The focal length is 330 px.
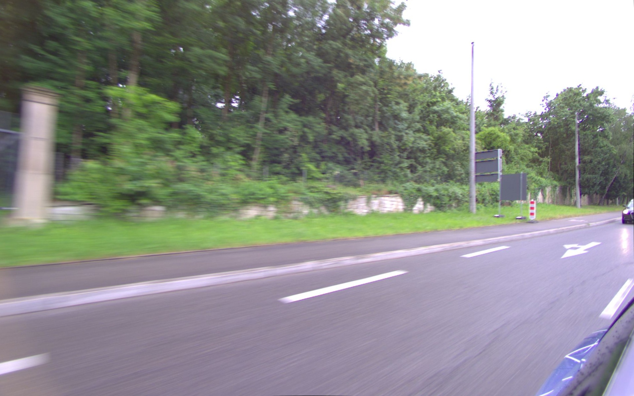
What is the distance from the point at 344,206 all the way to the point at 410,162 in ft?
29.4

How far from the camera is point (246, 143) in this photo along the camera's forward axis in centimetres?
1733

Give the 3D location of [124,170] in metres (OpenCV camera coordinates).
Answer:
(-5.49, -0.67, 9.55)

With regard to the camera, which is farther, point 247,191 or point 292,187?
point 292,187

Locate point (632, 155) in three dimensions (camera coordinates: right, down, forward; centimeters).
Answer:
(4826, -562, 4954)

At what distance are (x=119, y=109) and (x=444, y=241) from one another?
1315 cm

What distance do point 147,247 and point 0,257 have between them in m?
2.48

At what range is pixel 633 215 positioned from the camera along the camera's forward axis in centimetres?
2124

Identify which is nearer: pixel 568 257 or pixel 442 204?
pixel 568 257

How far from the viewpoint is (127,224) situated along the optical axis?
896cm

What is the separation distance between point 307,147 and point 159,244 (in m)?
11.2

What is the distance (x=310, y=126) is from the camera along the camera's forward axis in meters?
18.7

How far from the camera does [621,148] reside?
47.3m

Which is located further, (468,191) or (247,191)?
(468,191)

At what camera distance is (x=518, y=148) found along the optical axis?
41.4 m

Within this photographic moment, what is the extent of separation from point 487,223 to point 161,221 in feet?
49.3

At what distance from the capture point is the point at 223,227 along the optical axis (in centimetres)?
1009

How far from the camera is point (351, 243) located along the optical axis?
31.1 feet

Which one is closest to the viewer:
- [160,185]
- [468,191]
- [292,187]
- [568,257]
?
[568,257]

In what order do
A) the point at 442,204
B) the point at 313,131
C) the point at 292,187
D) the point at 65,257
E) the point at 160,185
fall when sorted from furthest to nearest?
the point at 442,204, the point at 313,131, the point at 292,187, the point at 160,185, the point at 65,257

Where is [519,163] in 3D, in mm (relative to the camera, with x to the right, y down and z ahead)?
(24284, -3473, 38440)

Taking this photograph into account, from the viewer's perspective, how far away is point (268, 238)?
9401 millimetres

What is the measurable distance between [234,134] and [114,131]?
16.4 feet
